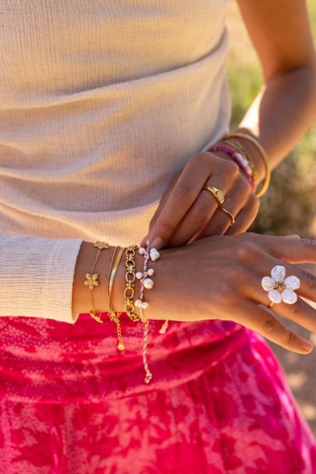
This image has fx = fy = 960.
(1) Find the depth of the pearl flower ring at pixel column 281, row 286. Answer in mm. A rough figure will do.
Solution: It's 659 mm away.
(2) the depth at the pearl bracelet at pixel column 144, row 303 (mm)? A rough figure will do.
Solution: It's about 691 mm away.
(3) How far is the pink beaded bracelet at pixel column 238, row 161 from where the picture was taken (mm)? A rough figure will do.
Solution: I'd say 852 mm.
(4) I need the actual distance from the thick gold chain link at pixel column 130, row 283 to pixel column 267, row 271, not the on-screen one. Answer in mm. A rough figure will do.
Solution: 101 mm or so.
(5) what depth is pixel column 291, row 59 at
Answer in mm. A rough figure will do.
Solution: 935 mm from the camera.
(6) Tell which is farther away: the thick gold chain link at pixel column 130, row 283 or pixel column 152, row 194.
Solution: Pixel column 152, row 194, it's more distant.
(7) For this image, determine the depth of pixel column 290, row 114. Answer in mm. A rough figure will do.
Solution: Around 928 mm.
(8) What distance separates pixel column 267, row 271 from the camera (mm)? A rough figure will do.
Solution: Roughly 666 mm from the viewpoint.
